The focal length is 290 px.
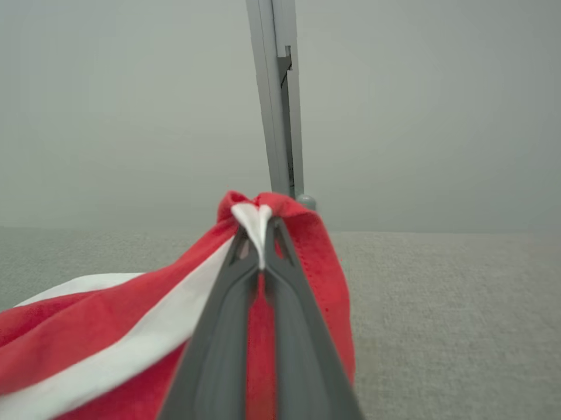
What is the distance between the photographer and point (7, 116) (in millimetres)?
570

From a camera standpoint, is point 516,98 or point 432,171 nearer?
point 516,98

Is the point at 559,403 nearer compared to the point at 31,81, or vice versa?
the point at 559,403

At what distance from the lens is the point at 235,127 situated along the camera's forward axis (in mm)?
509

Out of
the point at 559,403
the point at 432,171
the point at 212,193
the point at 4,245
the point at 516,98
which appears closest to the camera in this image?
the point at 559,403

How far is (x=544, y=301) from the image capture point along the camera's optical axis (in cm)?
19.4

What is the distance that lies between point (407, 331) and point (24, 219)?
1.00 metres

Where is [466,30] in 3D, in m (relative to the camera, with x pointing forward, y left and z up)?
(0.381, -0.249, 0.242)

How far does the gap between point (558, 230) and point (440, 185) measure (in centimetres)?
22.8

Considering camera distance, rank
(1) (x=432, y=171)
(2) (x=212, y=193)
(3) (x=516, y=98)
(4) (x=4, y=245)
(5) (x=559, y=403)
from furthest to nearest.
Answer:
(2) (x=212, y=193), (1) (x=432, y=171), (3) (x=516, y=98), (4) (x=4, y=245), (5) (x=559, y=403)

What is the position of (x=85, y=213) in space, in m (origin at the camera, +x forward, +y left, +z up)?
(0.696, 0.502, -0.010)

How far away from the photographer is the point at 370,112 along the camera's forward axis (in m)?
0.46

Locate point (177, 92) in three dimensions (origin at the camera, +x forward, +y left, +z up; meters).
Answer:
(0.488, 0.181, 0.208)

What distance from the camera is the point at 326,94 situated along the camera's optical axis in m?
0.46

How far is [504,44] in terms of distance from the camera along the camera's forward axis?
383 millimetres

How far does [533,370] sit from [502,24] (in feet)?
1.40

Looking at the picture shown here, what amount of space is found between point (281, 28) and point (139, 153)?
0.36 m

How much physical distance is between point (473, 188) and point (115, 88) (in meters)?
0.66

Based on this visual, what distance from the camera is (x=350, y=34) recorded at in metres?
0.41

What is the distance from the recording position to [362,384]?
0.15 m

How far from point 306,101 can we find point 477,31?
9.66 inches

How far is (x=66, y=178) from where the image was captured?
63.9 cm

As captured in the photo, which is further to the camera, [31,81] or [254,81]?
[31,81]
